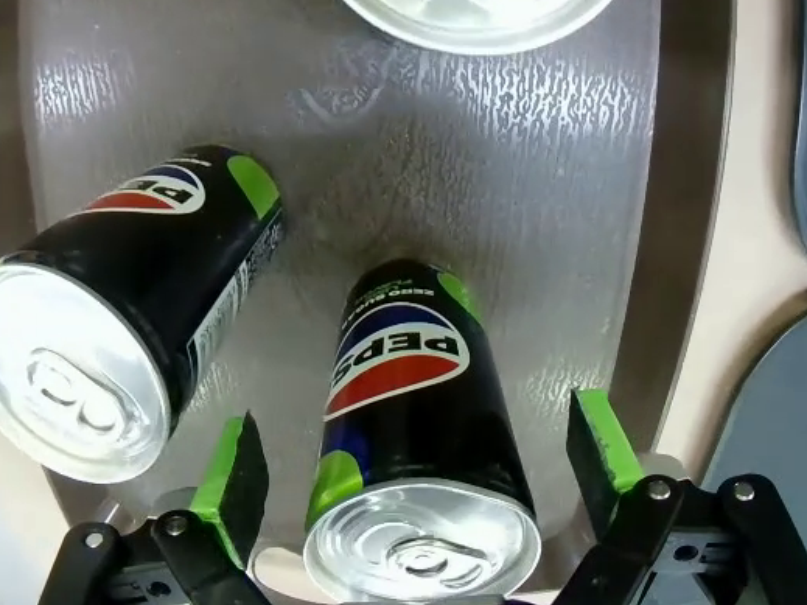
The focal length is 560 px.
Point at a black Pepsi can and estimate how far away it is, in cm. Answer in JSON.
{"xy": [417, 442], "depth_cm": 10.9}
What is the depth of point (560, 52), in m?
0.184
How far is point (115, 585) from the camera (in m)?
0.079
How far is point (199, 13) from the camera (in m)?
0.181
